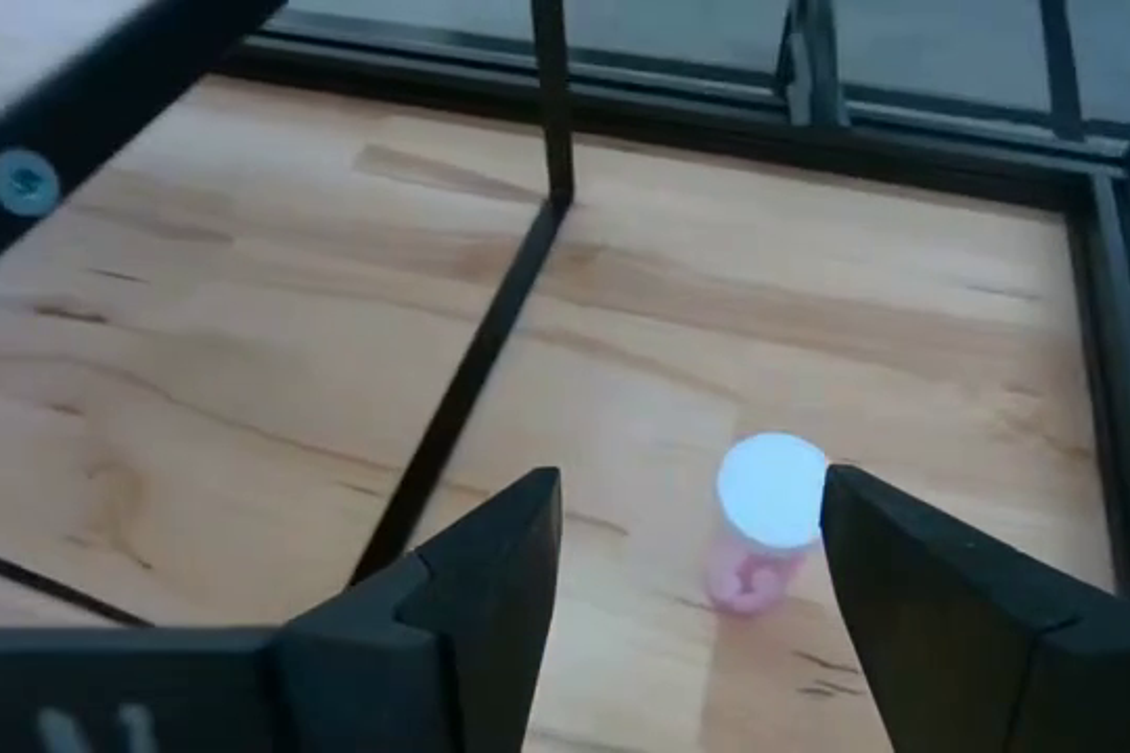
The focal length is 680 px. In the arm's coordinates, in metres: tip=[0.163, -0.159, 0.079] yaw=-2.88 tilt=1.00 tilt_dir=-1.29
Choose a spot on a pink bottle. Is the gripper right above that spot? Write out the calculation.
Pink bottle: at (762, 523)
Spot straight below the gripper: (684, 648)
Offset right in the picture ≈ 0.015 m
Offset up in the picture ≈ 0.010 m
Picture right, in the arm's axes = (cos(yaw), sin(yaw)) = (cos(-2.88), sin(-2.88)) = (-0.966, -0.259)
Picture up, in the arm's axes = (-sin(yaw), cos(yaw)) = (0.259, -0.966)
Move = offset right × picture right + offset up × picture up = 0.015 × (-0.966, -0.259) + 0.010 × (0.259, -0.966) = (-0.012, -0.014) m
Target = tip + move = (0.163, -0.159) + (-0.012, -0.014) = (0.151, -0.173) m
Length of the move = √((-0.012)² + (-0.014)²) = 0.018 m
Lined up (within 0.02 m)? 0.018 < 0.02, so yes
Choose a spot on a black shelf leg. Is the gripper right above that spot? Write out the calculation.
Black shelf leg: at (467, 388)
Spot straight below the gripper: (684, 648)
Offset right in the picture ≈ -0.070 m
Offset up in the picture ≈ 0.084 m
Picture right, in the arm's axes = (cos(yaw), sin(yaw)) = (cos(-2.88), sin(-2.88)) = (-0.966, -0.259)
Picture up, in the arm's axes = (-sin(yaw), cos(yaw)) = (0.259, -0.966)
Move = offset right × picture right + offset up × picture up = -0.070 × (-0.966, -0.259) + 0.084 × (0.259, -0.966) = (0.089, -0.063) m
Target = tip + move = (0.163, -0.159) + (0.089, -0.063) = (0.252, -0.222) m
Length of the move = √(0.089² + (-0.063)²) = 0.109 m
Lined up (within 0.02 m)? 0.109 ≥ 0.02, so no
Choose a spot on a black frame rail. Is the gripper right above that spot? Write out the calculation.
Black frame rail: at (1126, 398)
Spot straight below the gripper: (684, 648)
Offset right in the picture ≈ 0.141 m
Offset up in the picture ≈ 0.071 m
Picture right, in the arm's axes = (cos(yaw), sin(yaw)) = (cos(-2.88), sin(-2.88)) = (-0.966, -0.259)
Picture up, in the arm's axes = (-sin(yaw), cos(yaw)) = (0.259, -0.966)
Move = offset right × picture right + offset up × picture up = 0.141 × (-0.966, -0.259) + 0.071 × (0.259, -0.966) = (-0.118, -0.105) m
Target = tip + move = (0.163, -0.159) + (-0.118, -0.105) = (0.045, -0.264) m
Length of the move = √((-0.118)² + (-0.105)²) = 0.158 m
Lined up (within 0.02 m)? 0.158 ≥ 0.02, so no
